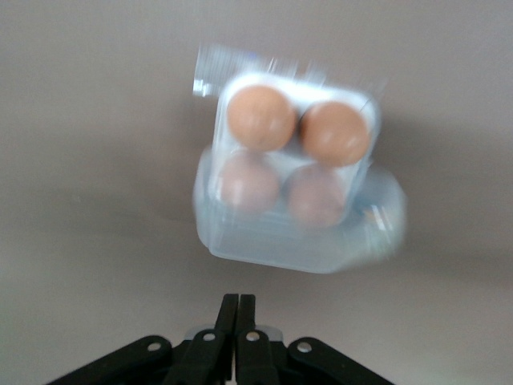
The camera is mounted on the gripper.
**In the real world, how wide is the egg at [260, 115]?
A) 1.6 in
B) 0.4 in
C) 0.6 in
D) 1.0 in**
A

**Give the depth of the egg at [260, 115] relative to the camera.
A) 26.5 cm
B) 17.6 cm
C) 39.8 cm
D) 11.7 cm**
B

